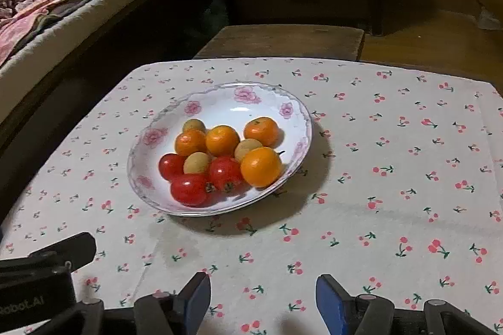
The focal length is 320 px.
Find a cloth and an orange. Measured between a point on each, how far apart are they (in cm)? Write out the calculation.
Cloth: at (365, 213), depth ≈ 25.8 cm
Orange: at (260, 167), depth ≈ 26.3 cm
Offset in the image plane ≈ 9.6 cm
Depth offset = 26.3 − 25.8 = 0.5 cm
Total distance = √(offset in the image plane² + depth offset²) = √(9.6² + 0.5²) = 9.6 cm
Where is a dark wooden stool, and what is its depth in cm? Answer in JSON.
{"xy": [236, 41], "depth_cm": 52.0}
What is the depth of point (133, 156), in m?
0.307
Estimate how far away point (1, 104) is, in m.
0.331
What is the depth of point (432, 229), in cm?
23.6
